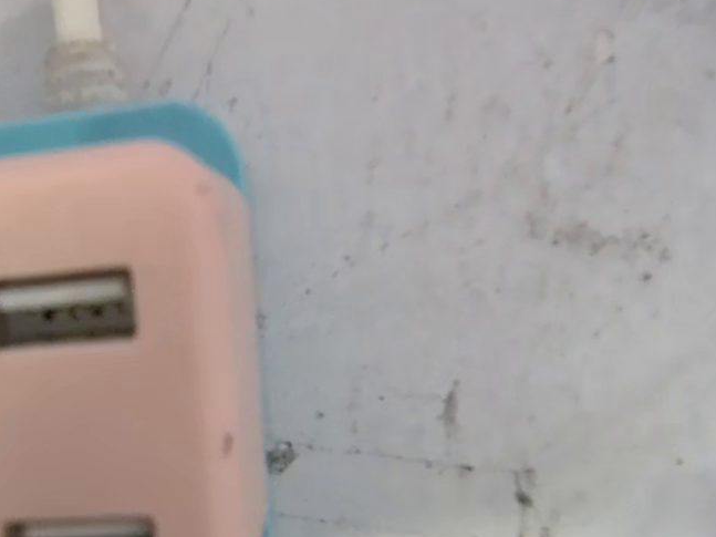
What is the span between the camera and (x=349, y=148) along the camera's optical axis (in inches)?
5.23

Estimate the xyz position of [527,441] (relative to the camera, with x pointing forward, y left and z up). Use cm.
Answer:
(13.8, -2.7, -2.8)

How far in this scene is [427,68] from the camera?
0.441ft

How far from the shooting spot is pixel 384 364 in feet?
0.441

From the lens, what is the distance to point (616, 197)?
5.47 inches

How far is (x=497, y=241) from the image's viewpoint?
137 millimetres

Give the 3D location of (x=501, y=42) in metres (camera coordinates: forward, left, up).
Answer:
(0.136, -0.020, 0.033)

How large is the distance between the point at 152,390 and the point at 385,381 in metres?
0.084

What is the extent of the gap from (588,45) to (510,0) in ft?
0.045

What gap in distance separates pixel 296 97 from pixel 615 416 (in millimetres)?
73

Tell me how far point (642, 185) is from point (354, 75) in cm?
4.8

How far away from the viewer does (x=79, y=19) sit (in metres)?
0.121

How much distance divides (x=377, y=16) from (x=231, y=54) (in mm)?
24

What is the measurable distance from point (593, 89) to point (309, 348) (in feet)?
0.191

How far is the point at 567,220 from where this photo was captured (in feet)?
0.453

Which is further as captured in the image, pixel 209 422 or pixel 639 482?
pixel 639 482

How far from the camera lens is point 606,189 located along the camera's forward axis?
0.139 meters

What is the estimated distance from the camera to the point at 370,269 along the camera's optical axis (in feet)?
0.439

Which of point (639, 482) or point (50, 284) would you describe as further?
point (639, 482)

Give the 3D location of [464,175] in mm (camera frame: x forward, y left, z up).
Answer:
(136, -15, 13)
